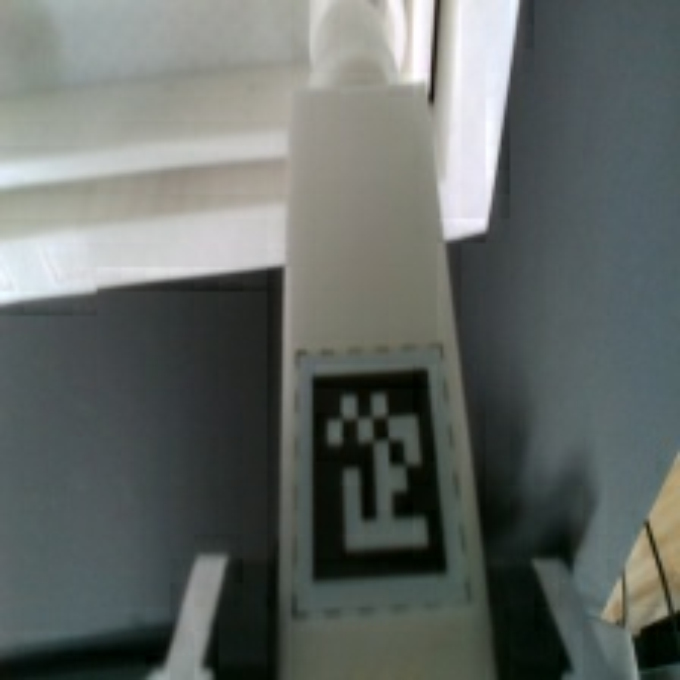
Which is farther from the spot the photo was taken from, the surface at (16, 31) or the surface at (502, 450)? The surface at (502, 450)
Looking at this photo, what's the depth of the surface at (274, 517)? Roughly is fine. 0.37 meters
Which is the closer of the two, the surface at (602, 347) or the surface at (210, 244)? The surface at (210, 244)
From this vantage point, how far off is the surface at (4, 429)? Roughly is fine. 0.31 meters
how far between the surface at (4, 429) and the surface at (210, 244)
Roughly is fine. 0.20 meters
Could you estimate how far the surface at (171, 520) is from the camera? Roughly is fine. 0.37 meters
